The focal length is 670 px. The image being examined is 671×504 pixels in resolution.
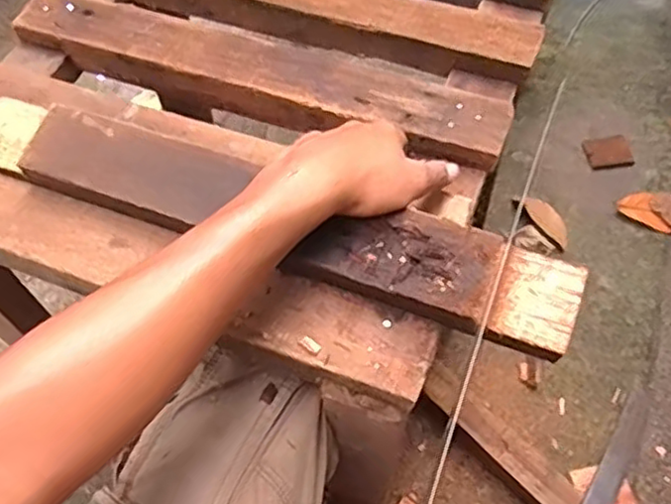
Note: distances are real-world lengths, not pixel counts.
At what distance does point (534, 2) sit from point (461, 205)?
0.267 metres

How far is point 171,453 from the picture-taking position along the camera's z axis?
46.1cm

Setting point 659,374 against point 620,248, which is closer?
point 659,374

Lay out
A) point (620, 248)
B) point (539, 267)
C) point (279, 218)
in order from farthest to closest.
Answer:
point (620, 248) → point (539, 267) → point (279, 218)

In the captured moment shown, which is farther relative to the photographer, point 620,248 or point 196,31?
point 620,248

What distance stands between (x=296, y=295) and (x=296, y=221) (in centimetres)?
8.6

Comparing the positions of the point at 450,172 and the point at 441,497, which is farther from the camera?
the point at 441,497

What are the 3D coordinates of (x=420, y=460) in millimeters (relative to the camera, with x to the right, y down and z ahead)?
(103, 255, 826)

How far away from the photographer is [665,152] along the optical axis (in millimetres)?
1089

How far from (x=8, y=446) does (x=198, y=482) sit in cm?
17.0

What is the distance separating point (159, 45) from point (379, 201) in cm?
29.1

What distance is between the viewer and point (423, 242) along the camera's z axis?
437 mm

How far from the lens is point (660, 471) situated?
832 mm

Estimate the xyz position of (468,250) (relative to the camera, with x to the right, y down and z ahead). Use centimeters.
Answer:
(8.4, -0.1, 42.9)

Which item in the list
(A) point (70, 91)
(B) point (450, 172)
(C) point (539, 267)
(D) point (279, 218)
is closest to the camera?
(D) point (279, 218)

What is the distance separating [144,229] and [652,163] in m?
0.874

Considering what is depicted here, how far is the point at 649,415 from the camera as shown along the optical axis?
34.17 inches

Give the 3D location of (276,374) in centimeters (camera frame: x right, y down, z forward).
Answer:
(-4.4, 9.0, 48.8)

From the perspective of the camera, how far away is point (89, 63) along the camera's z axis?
0.614m

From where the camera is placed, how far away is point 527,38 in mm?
593

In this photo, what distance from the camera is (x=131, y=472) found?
0.463 meters

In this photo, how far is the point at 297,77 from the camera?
569 mm

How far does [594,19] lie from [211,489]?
3.769 feet
